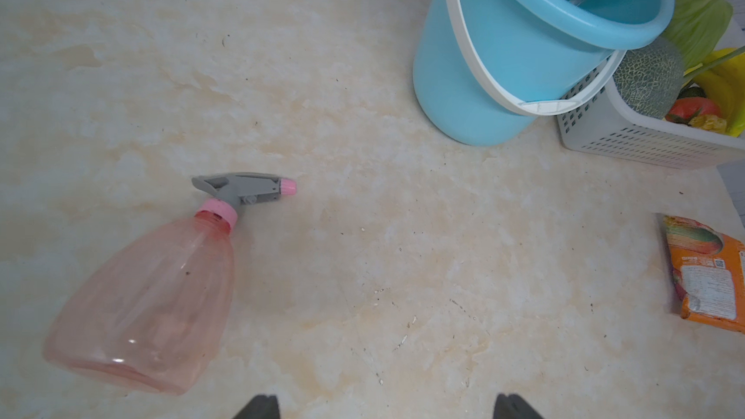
If a gradient fades the image to black at its bottom edge, which of the pink nozzle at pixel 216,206 or the pink spray bottle at pixel 138,329 would be dimmed more?
the pink spray bottle
Measuring in pixels up from the bottom edge of the photo, is the pink spray bottle at pixel 138,329 at a greater height than the pink nozzle?
no
Shifting the gripper to the camera's left: is that moving closer to the pink nozzle?
yes
